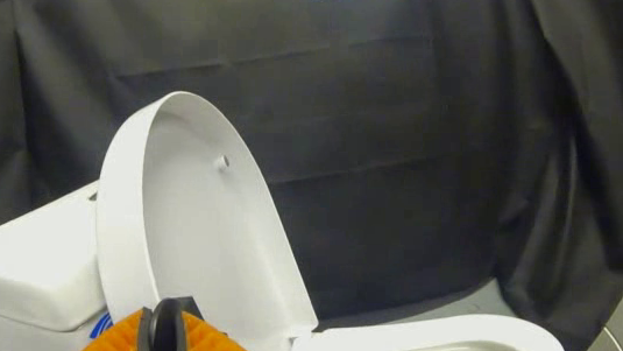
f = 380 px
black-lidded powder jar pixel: no black-lidded powder jar visible
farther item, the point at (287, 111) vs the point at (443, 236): the point at (443, 236)
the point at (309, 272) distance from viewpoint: 1155 mm
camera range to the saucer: saucer not visible
